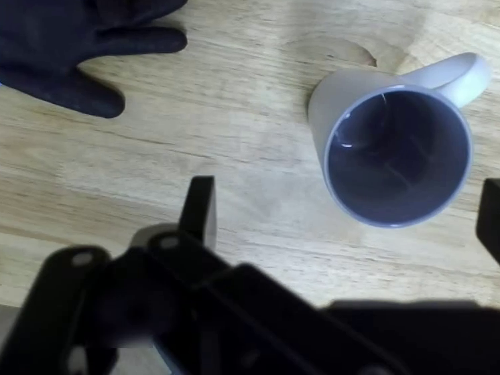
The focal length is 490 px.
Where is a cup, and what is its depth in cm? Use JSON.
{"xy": [396, 157], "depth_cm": 34.8}
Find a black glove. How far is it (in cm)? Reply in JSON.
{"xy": [34, 30], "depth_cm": 35.7}
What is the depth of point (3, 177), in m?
0.405
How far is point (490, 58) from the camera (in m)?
0.388
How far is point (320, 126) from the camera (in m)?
0.308
